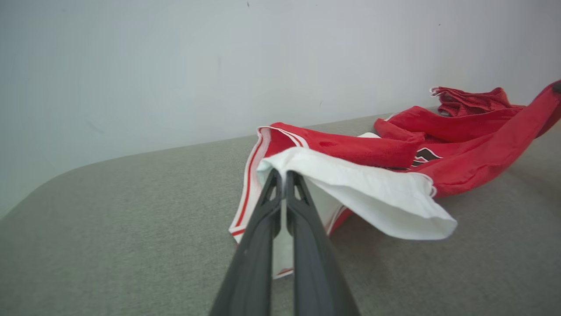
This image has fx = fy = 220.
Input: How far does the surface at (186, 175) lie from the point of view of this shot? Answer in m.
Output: 0.296 metres
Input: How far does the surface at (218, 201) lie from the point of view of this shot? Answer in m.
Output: 0.246 metres
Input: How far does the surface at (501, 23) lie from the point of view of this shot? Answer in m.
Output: 0.647 metres
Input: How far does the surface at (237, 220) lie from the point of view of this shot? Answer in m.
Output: 0.213 metres
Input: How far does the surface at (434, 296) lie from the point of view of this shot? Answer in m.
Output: 0.157 metres
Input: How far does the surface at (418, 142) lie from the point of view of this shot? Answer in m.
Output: 0.245 metres
